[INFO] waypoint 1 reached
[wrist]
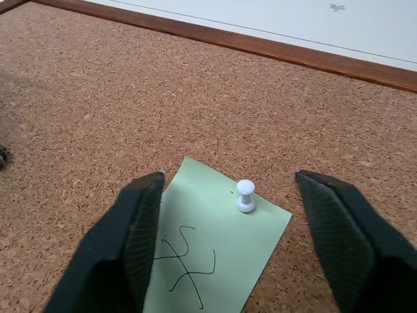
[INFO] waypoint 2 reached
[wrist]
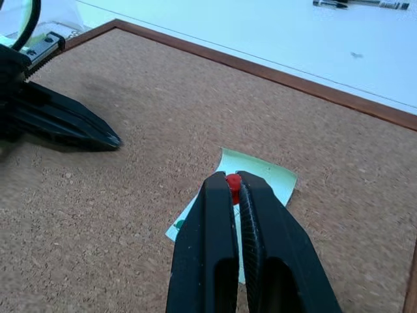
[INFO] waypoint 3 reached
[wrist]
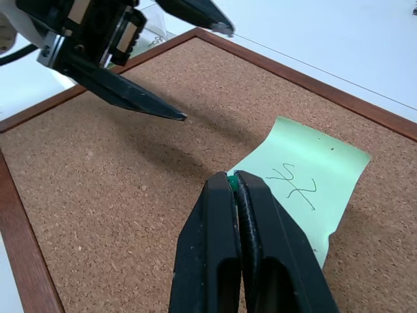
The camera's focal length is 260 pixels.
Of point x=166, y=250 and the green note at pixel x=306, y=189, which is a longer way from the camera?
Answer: point x=166, y=250
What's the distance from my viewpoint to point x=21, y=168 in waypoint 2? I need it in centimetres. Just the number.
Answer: 17.9
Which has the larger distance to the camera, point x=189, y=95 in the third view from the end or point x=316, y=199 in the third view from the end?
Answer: point x=189, y=95 in the third view from the end
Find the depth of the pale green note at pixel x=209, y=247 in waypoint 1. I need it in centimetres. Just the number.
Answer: 9.5
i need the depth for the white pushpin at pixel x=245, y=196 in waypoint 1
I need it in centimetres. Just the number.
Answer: 9.6
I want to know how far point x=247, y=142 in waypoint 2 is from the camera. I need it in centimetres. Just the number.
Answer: 19.0
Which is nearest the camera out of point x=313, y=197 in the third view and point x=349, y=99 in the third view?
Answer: point x=313, y=197 in the third view
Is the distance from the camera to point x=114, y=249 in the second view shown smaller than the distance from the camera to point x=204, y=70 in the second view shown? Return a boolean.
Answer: True
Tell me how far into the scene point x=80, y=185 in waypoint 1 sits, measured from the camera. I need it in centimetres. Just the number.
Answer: 11.6
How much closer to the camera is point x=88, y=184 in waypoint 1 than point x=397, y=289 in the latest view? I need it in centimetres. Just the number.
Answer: 2.1
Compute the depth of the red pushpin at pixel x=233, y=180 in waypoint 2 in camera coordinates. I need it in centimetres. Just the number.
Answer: 9.3
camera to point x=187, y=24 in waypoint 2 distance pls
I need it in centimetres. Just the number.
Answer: 36.2
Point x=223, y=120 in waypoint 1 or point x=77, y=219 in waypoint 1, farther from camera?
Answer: point x=223, y=120 in waypoint 1
